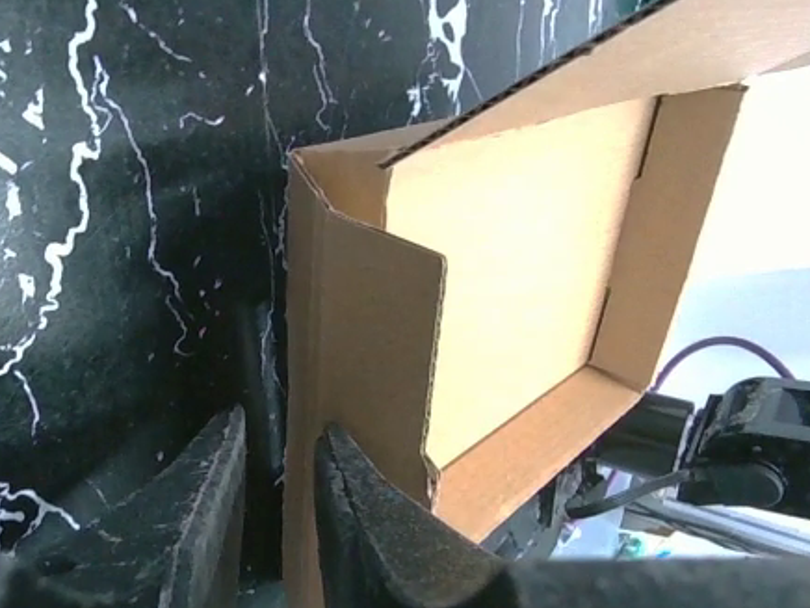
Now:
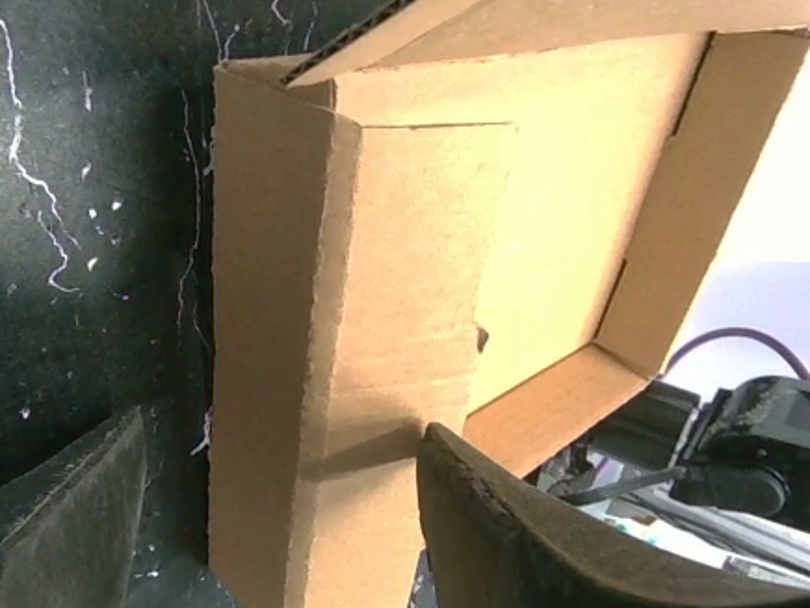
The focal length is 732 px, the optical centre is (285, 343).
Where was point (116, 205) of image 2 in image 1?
[217, 285]
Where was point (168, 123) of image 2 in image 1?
[250, 217]
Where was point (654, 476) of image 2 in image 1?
[662, 481]
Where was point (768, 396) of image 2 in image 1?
[755, 397]
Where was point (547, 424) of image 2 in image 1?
[562, 436]
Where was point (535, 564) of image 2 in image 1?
on the gripper
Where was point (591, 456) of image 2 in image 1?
[601, 469]
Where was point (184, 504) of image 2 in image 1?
[271, 529]
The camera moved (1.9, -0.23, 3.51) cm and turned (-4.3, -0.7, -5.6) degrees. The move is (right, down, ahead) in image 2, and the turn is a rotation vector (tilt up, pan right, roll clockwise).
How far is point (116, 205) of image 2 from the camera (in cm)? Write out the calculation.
Same point in image 1: (217, 285)
Lens distortion: small
Corrected for the turn = (217, 285) rotated by (4.3, 0.7, 5.6) degrees = (234, 223)
Parallax in x = 234 - 116 = 118 px
Pixels from centre = 234 - 285 = -51 px
Depth = (focal length * move right - pixels from centre * move ahead) / parallax = (732 * 1.9 - (-51) * 3.51) / 118 = (1390.8 - (-179.01)) / 118 = 1569.81 / 118 = 13.3 cm
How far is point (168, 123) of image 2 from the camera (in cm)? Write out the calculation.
Same point in image 1: (250, 217)
Lens distortion: small
Corrected for the turn = (250, 217) rotated by (4.3, 0.7, 5.6) degrees = (274, 157)
Parallax in x = 274 - 168 = 106 px
Pixels from centre = 274 - 285 = -11 px
Depth = (focal length * move right - pixels from centre * move ahead) / parallax = (732 * 1.9 - (-11) * 3.51) / 106 = (1390.8 - (-38.61)) / 106 = 1429.41 / 106 = 13.5 cm
